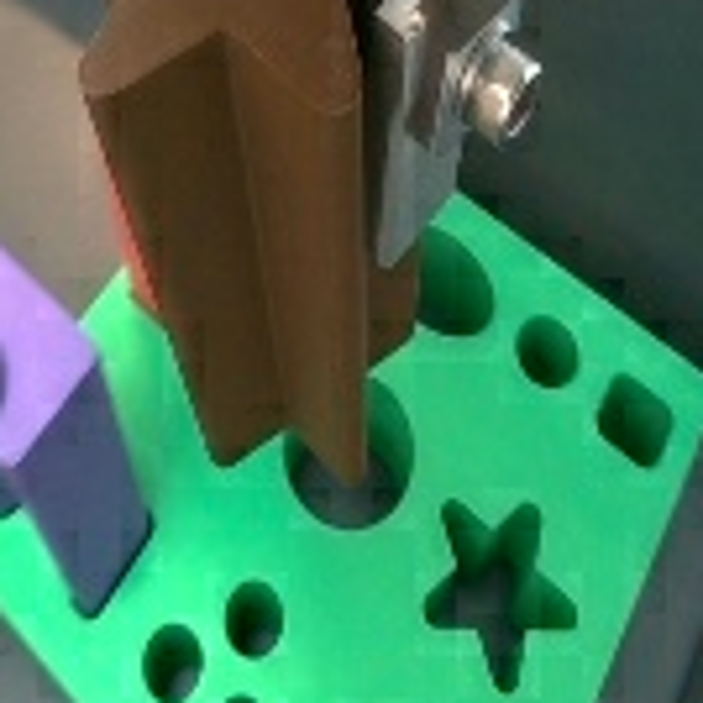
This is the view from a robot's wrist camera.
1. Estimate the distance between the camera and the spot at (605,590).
Looks like 12.6 inches.
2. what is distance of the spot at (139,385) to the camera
Estimated at 13.3 inches.
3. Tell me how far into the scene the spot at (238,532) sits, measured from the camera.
I'd say 12.5 inches.
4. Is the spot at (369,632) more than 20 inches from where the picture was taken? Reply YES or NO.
NO
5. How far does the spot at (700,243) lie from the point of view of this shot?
I'd estimate 14.0 inches.
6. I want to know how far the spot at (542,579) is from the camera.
Looks like 12.7 inches.
